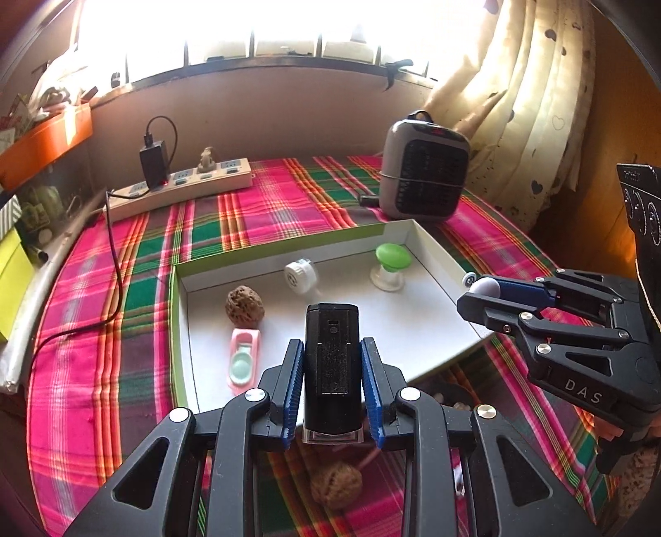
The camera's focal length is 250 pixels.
The estimated depth of the point at <488, 120> from the camera is 46.5 cm.
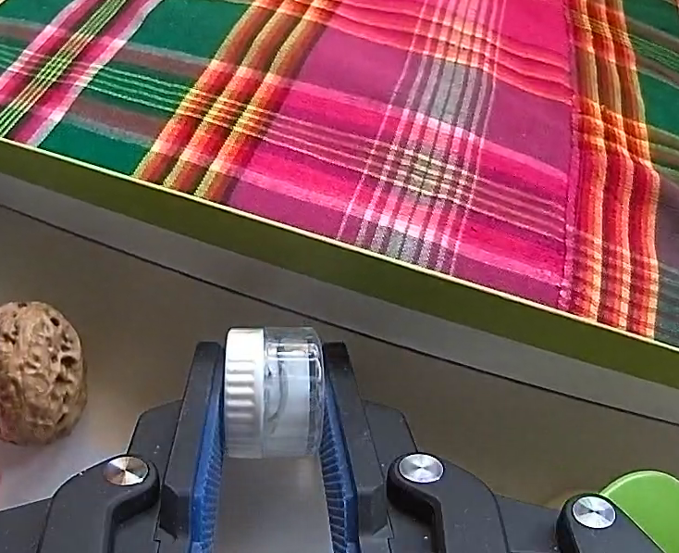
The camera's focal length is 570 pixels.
The estimated depth of the point at <599, 357> from the camera is 11.3 cm.
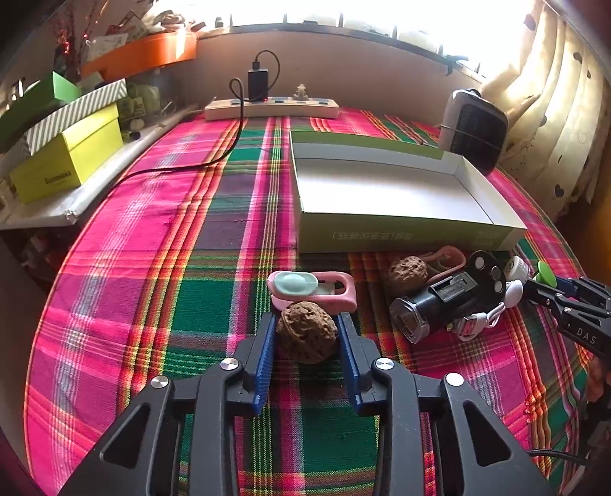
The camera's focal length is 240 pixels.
The estimated depth of the point at <475, 262> from the camera is 14.4 cm.
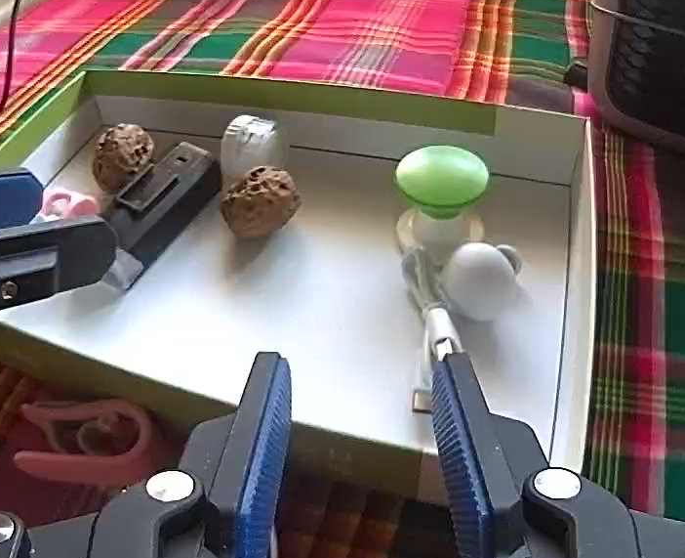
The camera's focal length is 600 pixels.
The estimated depth of the point at <329, 99> from the camera is 24.3 cm.
